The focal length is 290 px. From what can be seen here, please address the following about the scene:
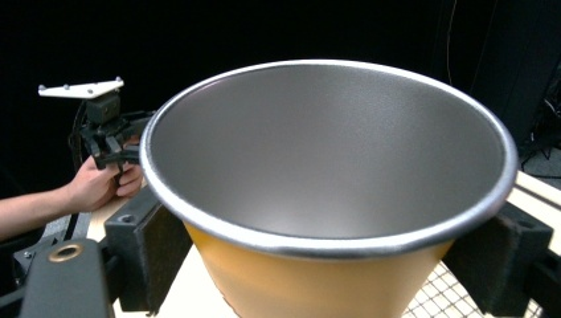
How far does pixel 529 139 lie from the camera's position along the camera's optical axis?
1.427 m

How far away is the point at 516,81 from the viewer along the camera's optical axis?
1341 mm

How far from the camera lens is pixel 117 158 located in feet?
1.159

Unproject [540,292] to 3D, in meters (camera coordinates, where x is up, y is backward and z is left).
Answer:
(-0.029, -0.062, -0.056)

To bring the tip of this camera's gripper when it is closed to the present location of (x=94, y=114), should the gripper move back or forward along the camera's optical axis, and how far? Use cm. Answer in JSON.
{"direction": "forward", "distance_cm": 26.0}

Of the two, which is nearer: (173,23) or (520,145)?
(173,23)

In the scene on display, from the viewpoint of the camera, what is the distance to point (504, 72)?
1367 millimetres

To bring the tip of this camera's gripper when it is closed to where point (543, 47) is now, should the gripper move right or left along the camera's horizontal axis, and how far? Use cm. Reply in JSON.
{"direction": "right", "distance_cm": 112.2}

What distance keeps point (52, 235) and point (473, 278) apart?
1.711 m

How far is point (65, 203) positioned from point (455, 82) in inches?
67.59

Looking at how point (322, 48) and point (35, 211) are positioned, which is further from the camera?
point (322, 48)

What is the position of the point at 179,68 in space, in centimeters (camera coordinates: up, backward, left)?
(32.2, -101.9, 35.8)

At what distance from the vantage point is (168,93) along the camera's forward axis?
3.440 ft

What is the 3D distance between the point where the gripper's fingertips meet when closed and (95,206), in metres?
0.431

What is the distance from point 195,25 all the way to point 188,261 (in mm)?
867

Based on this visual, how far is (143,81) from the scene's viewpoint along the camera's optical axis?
99.7cm

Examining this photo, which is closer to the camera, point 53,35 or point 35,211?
point 35,211

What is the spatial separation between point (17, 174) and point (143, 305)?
4.302 ft

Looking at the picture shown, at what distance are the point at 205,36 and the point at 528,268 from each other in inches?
42.80

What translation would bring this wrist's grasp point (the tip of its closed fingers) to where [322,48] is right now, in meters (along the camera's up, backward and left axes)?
(0.464, -1.077, -0.165)

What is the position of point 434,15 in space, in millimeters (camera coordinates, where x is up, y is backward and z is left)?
(648, -1289, -698)

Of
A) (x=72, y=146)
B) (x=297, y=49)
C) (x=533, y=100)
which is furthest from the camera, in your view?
(x=533, y=100)

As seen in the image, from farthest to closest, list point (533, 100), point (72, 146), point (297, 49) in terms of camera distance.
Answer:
point (533, 100)
point (297, 49)
point (72, 146)

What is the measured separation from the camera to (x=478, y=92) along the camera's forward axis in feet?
4.892

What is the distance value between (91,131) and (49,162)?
87.5cm

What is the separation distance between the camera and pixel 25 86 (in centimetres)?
89.0

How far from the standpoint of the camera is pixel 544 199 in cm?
36.6
